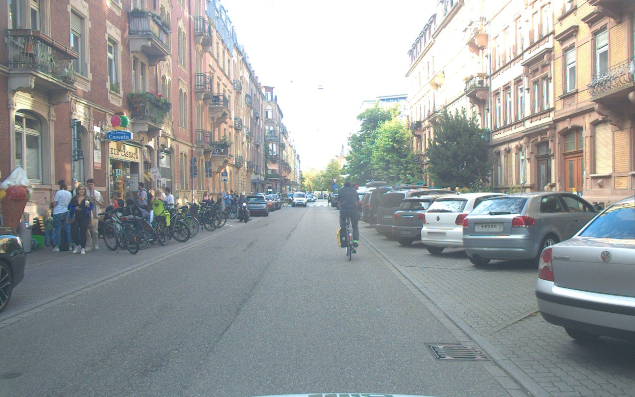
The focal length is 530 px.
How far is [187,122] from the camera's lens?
110 ft

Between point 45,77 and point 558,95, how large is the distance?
74.2 feet

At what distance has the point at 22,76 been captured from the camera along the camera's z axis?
13.9m

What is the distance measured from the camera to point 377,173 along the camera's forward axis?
67.5 m

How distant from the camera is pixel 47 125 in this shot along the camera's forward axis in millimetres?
16022

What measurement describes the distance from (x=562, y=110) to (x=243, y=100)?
39059 mm

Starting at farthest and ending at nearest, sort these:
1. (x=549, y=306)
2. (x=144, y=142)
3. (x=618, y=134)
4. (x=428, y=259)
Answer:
(x=144, y=142), (x=618, y=134), (x=428, y=259), (x=549, y=306)

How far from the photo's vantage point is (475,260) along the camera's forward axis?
11.0 metres

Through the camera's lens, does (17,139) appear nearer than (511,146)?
Yes

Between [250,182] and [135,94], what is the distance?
4137 cm

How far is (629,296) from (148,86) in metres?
24.6

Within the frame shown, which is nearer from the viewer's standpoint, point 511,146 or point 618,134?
point 618,134

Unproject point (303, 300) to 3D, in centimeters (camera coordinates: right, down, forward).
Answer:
(-28, 147, 783)

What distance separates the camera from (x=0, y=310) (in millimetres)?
6573

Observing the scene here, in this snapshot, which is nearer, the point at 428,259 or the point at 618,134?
the point at 428,259

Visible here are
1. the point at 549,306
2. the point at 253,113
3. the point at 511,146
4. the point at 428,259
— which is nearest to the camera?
the point at 549,306

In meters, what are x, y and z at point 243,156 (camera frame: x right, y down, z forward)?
(-8.72, -4.00, 58.48)

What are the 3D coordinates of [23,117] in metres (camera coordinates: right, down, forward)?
(-8.36, -2.08, 14.92)

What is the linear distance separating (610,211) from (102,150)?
18.4 metres

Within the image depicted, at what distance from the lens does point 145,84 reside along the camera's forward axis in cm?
2547

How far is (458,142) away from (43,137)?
86.4 ft

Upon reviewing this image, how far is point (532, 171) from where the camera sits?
1168 inches

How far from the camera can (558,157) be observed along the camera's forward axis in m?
26.5
